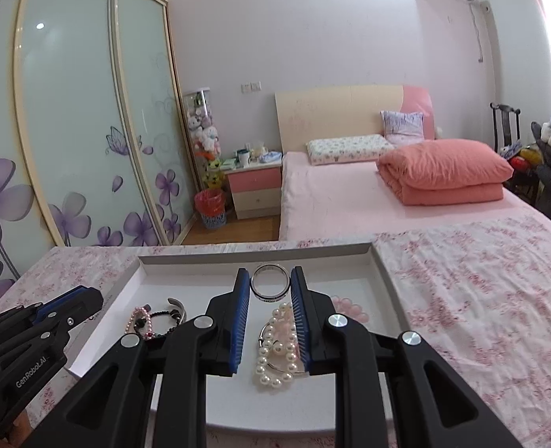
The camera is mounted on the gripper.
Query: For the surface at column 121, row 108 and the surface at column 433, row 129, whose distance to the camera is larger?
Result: the surface at column 433, row 129
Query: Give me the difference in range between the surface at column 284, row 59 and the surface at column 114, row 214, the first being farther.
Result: approx. 59.8cm
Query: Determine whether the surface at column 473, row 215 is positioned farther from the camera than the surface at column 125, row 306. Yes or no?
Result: yes
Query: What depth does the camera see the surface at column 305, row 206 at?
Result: approx. 119.4cm
